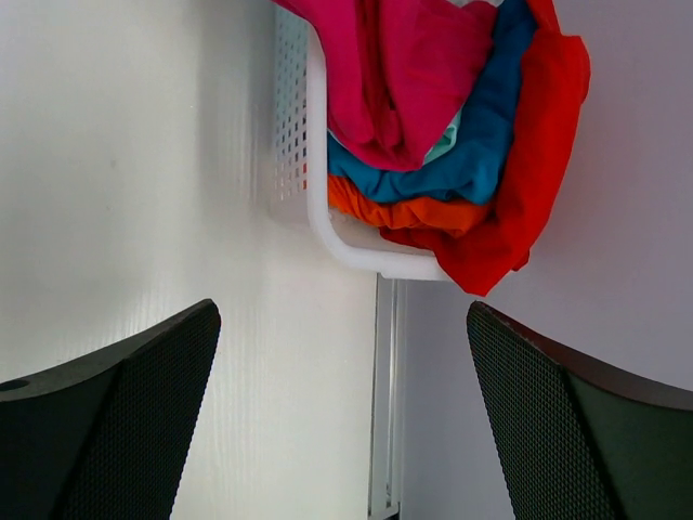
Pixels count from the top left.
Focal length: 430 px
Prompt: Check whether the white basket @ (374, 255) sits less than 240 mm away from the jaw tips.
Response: Yes

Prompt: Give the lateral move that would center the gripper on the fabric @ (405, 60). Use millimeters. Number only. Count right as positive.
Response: +40

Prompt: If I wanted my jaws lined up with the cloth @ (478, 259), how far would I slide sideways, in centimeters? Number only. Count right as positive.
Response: +9.3

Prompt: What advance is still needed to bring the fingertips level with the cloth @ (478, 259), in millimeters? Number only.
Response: 109

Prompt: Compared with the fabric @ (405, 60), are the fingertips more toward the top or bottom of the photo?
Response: Bottom

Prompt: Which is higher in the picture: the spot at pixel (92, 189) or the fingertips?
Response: The spot at pixel (92, 189)

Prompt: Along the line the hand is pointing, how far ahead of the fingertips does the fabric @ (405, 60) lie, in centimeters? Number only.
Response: 19.8

